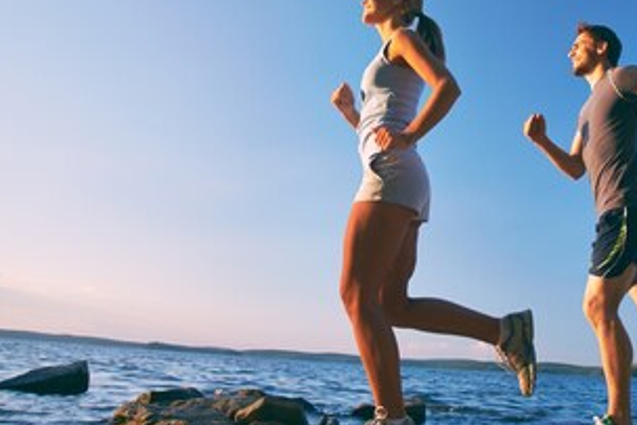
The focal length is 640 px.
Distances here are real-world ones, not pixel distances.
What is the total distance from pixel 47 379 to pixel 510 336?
46.2 ft

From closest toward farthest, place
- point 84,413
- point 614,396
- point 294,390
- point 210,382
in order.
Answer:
point 614,396, point 84,413, point 294,390, point 210,382

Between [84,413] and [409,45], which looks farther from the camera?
[84,413]

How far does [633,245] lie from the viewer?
411cm

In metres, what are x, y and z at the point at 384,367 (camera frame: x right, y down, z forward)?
(0.39, 0.86, 3.68)

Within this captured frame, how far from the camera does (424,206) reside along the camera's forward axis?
3821mm

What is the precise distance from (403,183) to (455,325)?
3.42 ft

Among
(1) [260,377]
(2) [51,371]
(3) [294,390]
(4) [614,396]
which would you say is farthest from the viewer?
(1) [260,377]

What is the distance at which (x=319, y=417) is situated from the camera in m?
13.4

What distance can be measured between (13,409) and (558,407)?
15783 mm

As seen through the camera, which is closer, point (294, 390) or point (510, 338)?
point (510, 338)

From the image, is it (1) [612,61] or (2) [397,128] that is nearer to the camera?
(2) [397,128]

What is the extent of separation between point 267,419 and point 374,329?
462 cm

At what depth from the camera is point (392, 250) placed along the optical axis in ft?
12.0

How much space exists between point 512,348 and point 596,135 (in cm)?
168

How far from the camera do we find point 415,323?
4086mm

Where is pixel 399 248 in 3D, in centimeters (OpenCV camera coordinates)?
(50, 21, 381)

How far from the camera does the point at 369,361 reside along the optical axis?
12.2 ft

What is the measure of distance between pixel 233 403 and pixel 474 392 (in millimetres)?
20764

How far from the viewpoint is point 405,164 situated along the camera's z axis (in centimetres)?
365

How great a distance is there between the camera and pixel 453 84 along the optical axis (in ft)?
11.6

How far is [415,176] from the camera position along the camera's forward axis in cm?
369

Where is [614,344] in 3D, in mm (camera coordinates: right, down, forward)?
(2029, 898, 4258)
